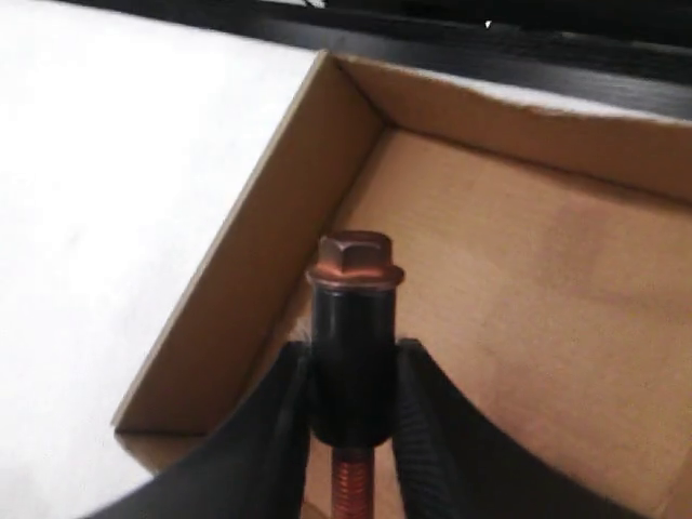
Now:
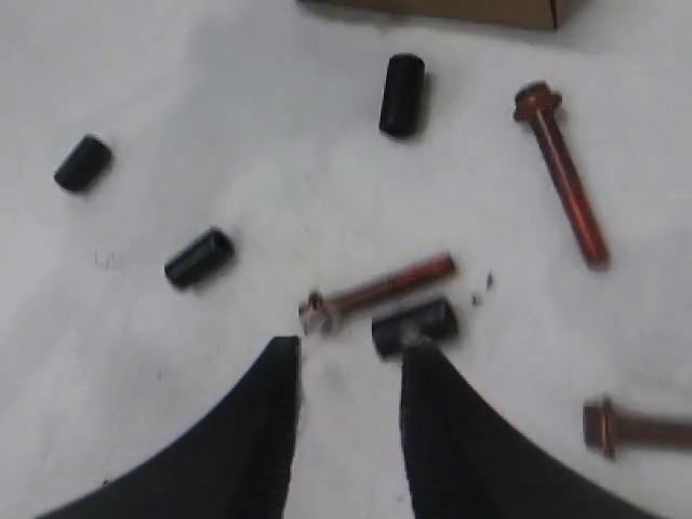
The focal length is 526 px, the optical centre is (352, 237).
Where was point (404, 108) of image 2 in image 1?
out of view
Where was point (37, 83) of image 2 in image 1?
out of view
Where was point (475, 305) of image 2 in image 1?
out of view
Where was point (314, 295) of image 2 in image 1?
out of view
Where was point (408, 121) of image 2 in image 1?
out of view
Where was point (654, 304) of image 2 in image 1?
out of view
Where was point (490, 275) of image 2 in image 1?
out of view
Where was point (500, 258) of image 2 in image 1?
out of view
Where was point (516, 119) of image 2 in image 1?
out of view
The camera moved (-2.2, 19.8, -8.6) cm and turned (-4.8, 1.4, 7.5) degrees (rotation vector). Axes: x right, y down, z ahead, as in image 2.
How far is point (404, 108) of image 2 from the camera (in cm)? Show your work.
Match in image 1: out of view, so can't triangulate
Depth by eye ~ 24.3 cm
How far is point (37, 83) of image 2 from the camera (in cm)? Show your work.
Match in image 1: out of view, so can't triangulate
Depth by eye ~ 39.3 cm
